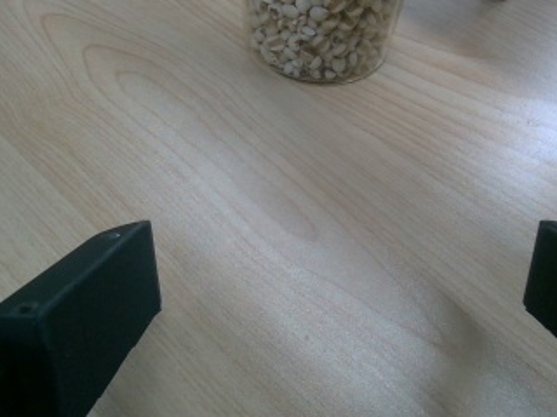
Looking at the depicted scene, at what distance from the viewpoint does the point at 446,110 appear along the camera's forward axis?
151 millimetres

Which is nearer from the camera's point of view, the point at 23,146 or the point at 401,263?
the point at 401,263

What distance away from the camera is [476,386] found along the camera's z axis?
96 mm

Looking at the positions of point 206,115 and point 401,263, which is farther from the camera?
point 206,115

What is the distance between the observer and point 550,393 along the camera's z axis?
95mm

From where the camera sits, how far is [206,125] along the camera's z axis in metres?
0.145

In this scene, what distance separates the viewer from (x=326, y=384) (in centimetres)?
9.7

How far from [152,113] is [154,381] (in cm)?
9.5

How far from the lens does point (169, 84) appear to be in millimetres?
156

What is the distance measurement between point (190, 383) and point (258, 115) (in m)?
0.096

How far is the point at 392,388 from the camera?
0.096 meters

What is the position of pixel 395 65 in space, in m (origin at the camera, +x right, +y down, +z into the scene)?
(0.053, -0.064, 0.165)

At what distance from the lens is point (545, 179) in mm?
133

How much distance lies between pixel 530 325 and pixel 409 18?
154mm

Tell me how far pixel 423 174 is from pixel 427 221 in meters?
0.020

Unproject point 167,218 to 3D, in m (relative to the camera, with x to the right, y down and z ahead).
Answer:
(-0.035, 0.003, 0.123)

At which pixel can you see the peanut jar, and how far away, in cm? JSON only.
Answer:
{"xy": [324, 33], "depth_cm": 13.8}

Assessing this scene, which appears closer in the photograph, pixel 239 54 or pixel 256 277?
pixel 256 277
